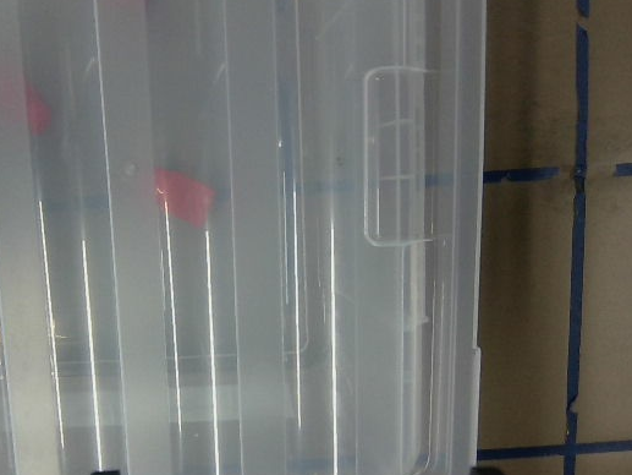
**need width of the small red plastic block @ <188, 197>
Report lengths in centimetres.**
2.7 cm

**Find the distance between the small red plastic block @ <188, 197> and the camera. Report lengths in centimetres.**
37.2 cm

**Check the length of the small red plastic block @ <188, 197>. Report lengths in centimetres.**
4.0 cm

